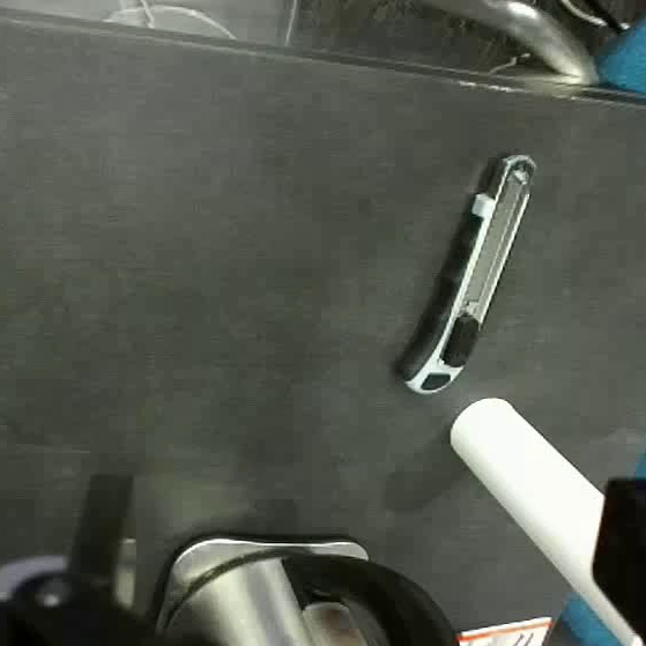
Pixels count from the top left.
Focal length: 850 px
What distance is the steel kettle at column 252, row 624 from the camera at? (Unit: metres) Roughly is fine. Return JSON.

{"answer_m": 0.58}

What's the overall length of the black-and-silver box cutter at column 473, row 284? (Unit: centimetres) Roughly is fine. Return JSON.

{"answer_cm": 16}

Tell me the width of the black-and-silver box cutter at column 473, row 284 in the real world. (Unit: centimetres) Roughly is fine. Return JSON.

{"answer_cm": 4}

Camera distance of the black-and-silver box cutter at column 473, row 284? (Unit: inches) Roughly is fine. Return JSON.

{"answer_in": 21}

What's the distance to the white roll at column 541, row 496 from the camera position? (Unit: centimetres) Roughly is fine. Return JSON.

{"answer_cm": 56}

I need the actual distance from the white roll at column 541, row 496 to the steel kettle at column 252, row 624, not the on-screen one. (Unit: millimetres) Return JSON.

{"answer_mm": 212}

